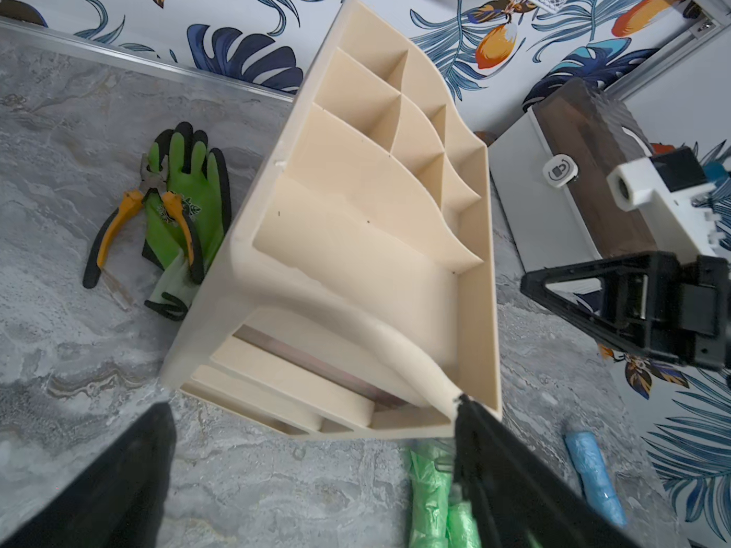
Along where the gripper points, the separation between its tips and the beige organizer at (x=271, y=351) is 4 inches.
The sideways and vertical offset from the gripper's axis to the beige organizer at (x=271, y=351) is 1 inch left and 3 inches down.
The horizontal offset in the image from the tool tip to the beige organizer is 1 inch left.
